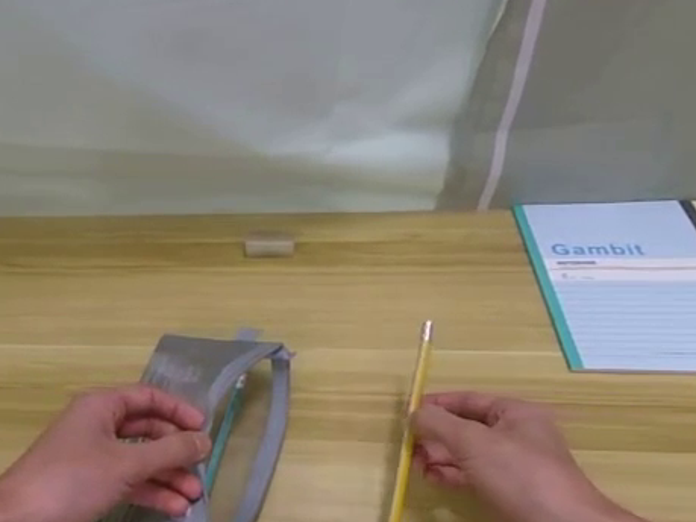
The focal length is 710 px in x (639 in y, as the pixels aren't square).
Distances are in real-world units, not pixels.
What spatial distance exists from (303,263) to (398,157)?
0.135 meters

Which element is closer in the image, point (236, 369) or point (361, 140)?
point (236, 369)

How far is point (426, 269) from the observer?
2.200 feet

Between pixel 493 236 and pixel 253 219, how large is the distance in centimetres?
22.6

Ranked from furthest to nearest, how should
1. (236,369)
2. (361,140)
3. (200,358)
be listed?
(361,140) > (200,358) > (236,369)

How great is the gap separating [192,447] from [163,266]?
10.78 inches

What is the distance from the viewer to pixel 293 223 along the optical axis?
2.327ft

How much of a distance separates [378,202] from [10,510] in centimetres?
47.9

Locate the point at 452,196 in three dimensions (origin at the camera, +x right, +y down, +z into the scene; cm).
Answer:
(9.6, -6.9, 71.6)

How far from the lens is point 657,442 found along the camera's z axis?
0.549m

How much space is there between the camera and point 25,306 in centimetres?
59.3

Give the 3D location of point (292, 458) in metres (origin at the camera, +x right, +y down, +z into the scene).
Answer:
(-0.039, 0.154, 0.514)

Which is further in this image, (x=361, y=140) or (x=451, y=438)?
(x=361, y=140)

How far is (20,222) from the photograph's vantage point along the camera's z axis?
68.1 centimetres

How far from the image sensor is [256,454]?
50.6cm

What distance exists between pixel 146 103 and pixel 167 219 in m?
0.160

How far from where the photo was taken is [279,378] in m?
0.543

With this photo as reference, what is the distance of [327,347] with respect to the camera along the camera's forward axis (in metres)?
0.587

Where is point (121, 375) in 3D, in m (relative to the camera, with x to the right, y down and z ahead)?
(-0.178, 0.102, 0.548)

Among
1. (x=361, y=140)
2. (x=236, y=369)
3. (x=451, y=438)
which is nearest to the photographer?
(x=451, y=438)

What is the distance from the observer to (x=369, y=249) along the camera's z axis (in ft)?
2.247

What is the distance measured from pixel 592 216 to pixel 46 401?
0.520 metres
